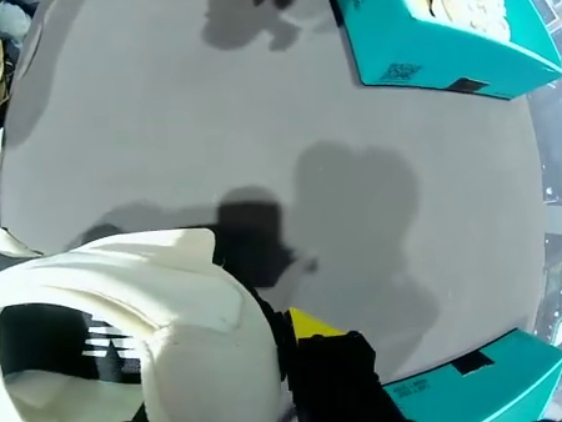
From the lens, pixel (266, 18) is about 283 millimeters away.
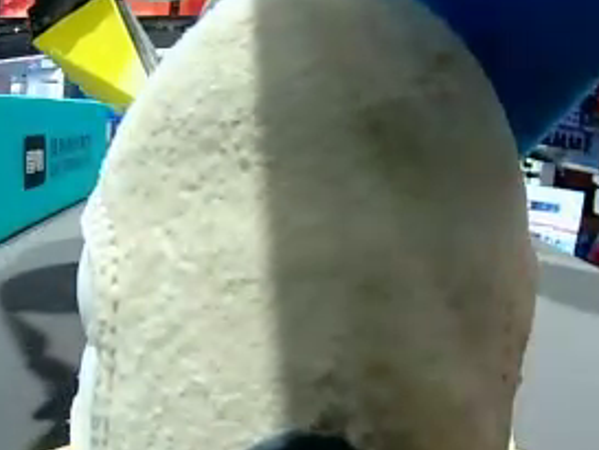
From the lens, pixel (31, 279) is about 290 millimeters away.
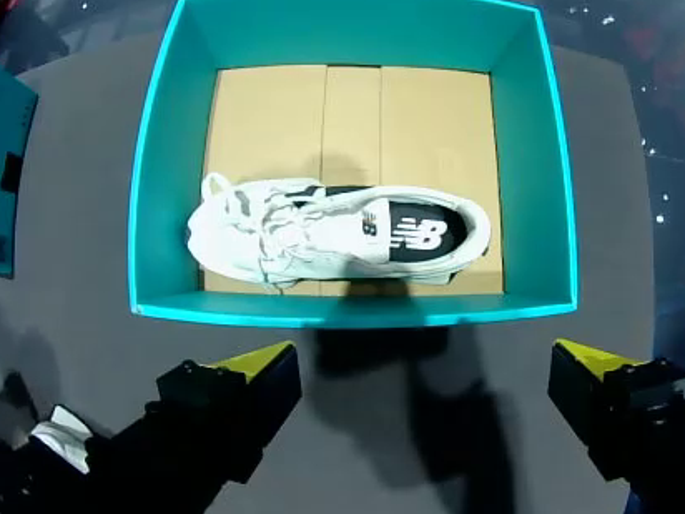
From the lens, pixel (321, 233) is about 292 millimeters away.
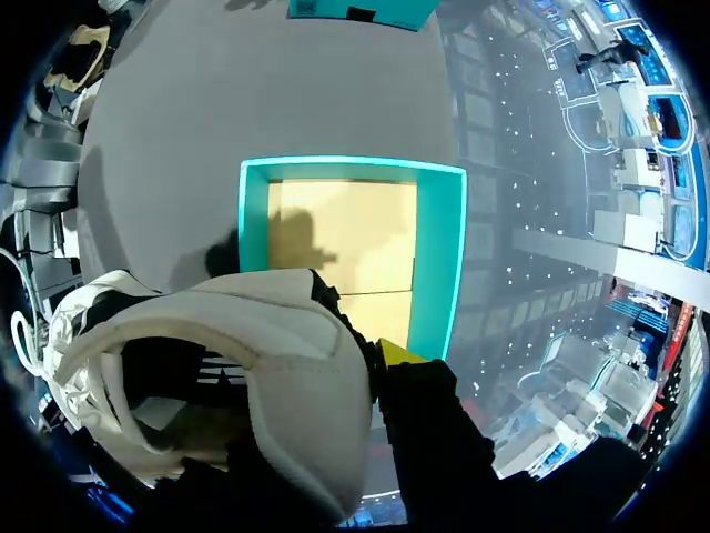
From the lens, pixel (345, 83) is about 366 millimeters away.
